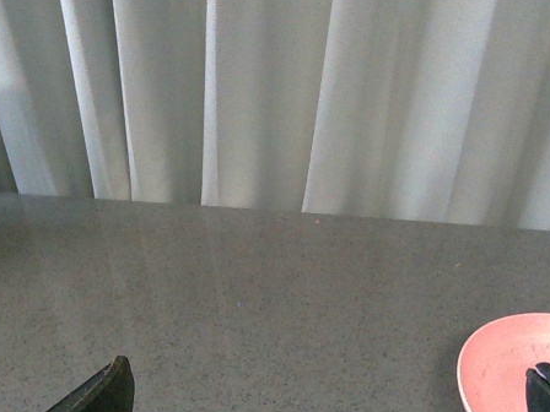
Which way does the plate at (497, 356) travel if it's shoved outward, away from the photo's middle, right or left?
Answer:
Right
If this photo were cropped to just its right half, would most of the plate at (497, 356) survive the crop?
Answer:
Yes
